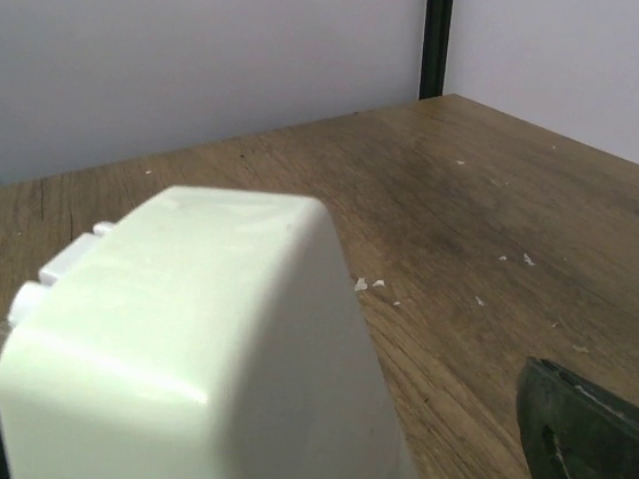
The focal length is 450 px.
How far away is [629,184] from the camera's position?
46.4 centimetres

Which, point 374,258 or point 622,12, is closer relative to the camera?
point 374,258

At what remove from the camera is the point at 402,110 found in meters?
0.675

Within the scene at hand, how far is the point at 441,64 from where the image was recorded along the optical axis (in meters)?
0.740

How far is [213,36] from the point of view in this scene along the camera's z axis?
590 millimetres

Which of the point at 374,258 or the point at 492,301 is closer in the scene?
the point at 492,301

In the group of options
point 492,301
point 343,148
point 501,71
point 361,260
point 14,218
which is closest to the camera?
point 492,301

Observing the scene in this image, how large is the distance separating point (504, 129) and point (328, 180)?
27.2 cm

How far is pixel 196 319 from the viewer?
44mm

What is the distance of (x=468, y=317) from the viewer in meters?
0.316

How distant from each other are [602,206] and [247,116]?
47.3 cm

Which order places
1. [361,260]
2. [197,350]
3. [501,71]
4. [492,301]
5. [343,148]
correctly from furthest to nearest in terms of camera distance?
[501,71], [343,148], [361,260], [492,301], [197,350]

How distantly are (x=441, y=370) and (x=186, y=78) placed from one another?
1.691 feet

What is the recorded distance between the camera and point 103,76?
55.8 cm

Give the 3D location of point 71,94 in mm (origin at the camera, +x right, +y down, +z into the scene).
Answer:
(-321, -188, 553)

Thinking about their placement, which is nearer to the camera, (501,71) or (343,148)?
(343,148)

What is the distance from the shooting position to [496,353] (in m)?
0.289

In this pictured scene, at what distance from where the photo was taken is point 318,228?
0.193ft

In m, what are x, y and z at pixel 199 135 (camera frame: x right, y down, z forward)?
(-0.179, -0.155, 0.652)

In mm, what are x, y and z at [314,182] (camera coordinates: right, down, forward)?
(-5, -63, 491)

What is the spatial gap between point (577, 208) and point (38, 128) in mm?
635

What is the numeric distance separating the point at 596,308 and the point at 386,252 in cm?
15.5

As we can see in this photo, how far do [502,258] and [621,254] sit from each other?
9.6 centimetres
